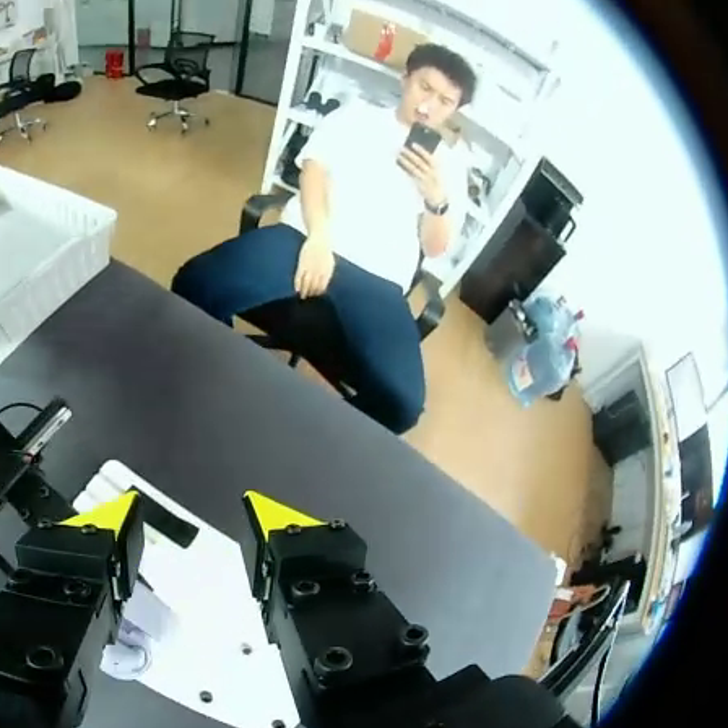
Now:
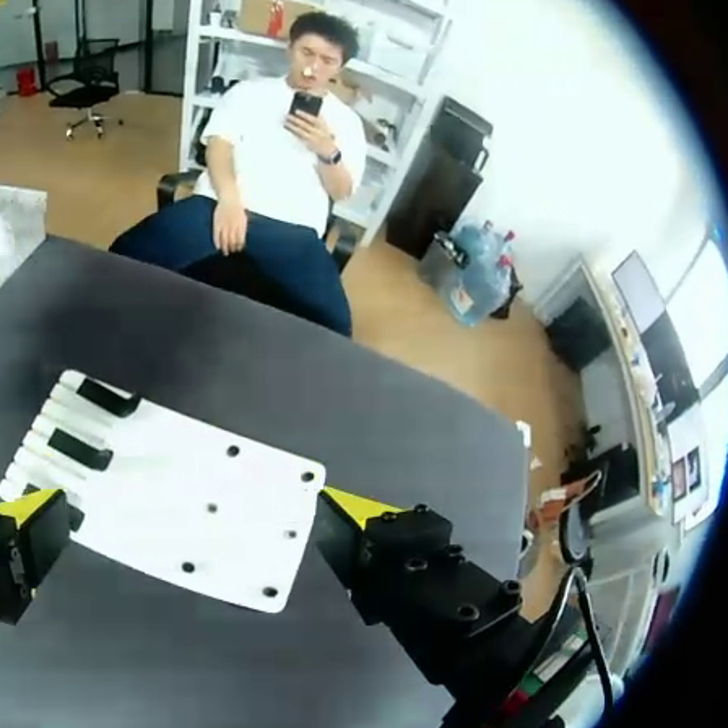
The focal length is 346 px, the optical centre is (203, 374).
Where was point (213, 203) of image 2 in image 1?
[301, 239]
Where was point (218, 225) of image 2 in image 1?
[303, 264]
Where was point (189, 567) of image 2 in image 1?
[207, 697]
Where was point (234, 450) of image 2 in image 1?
hidden
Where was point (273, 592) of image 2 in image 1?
[281, 725]
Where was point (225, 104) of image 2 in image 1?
[325, 126]
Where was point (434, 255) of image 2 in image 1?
[504, 324]
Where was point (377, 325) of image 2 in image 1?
[438, 389]
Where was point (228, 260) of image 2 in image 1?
[304, 305]
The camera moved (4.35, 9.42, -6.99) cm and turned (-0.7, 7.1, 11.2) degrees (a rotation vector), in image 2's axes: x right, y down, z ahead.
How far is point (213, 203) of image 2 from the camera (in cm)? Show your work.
Match in image 1: (301, 239)
Lens distortion: too large to triangulate
Depth by eye: about 88.8 cm
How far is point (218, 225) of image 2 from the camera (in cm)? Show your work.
Match in image 1: (303, 264)
Lens distortion: too large to triangulate
Depth by eye: about 84.5 cm
